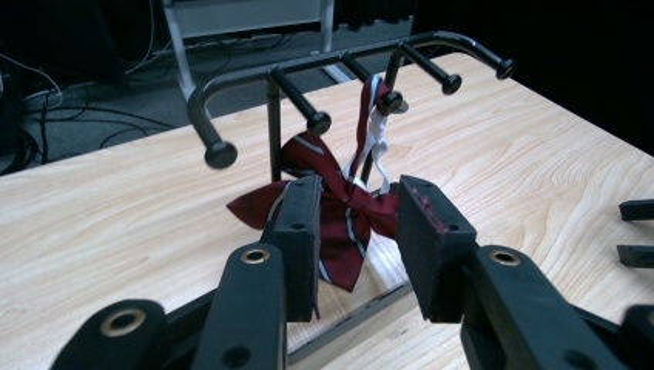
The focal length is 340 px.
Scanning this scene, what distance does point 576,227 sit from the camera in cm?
36.5

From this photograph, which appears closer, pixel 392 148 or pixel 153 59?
pixel 392 148

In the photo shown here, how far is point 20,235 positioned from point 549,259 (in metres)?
0.513

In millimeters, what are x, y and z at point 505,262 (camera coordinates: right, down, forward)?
(36, 16, 67)

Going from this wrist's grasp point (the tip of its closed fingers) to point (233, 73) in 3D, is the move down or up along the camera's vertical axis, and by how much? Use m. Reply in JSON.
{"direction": "up", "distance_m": 0.065}

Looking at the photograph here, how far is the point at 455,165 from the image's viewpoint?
1.377ft

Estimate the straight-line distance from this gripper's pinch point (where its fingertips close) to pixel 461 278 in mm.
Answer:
46

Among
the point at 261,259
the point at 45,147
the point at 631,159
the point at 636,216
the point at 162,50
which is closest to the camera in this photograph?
the point at 261,259

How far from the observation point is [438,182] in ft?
1.305

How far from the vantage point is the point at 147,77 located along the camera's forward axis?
167.1 centimetres

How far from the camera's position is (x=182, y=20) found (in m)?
1.426

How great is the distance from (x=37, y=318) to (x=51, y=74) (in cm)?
168.5

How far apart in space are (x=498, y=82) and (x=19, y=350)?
687 millimetres

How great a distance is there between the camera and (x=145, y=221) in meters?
0.333

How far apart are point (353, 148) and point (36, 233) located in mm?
343

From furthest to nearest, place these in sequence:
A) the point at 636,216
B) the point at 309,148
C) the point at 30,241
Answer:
the point at 636,216, the point at 30,241, the point at 309,148

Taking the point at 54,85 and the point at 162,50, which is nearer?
the point at 54,85

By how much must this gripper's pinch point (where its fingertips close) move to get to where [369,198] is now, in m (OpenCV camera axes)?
(0.021, 0.002, 0.132)

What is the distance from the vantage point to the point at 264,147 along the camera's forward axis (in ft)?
1.378

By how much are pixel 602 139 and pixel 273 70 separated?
525 millimetres

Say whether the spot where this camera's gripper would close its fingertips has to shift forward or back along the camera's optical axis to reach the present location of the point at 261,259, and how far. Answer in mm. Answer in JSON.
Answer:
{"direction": "back", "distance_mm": 45}

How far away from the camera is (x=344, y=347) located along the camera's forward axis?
0.265 meters

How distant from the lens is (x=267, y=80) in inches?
7.14

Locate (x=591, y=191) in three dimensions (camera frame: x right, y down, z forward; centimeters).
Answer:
(32.3, 0.8, 40.6)

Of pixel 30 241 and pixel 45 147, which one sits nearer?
pixel 30 241

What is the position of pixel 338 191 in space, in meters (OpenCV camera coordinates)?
(0.008, 0.005, 0.236)

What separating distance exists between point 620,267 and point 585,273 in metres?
0.042
